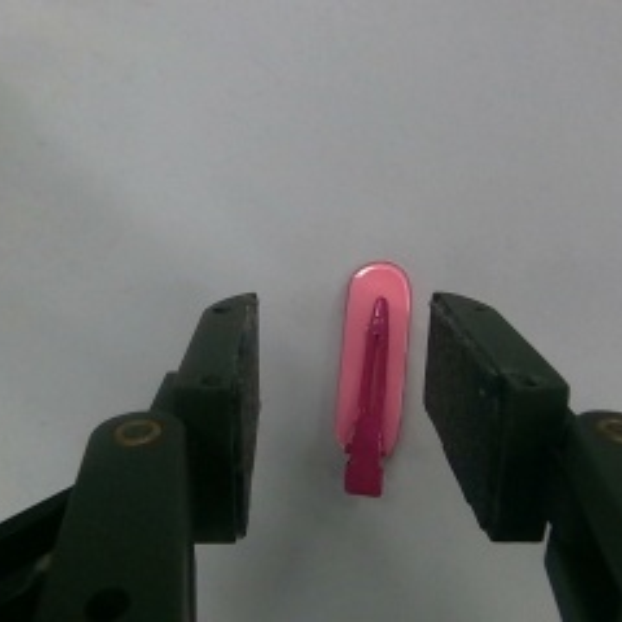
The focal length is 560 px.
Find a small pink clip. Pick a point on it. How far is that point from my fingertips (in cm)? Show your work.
Where the fingertips would meet: at (343, 354), depth ≈ 11.2 cm
Small pink clip: at (379, 296), depth ≈ 13.4 cm
Forward = object depth - fingertip depth = 13.4 - 11.2 = 2.2 cm
Right of the fingertips ≈ 1.0 cm
Down from the fingertips ≈ -1.2 cm
Distance = sqrt(forward^2 + right^2 + down^2) = sqrt(2.2^2 + 1.0^2 + (-1.2)^2) = 2.7 cm
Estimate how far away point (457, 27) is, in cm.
13.8
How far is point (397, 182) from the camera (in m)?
0.138
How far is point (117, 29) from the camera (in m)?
0.144
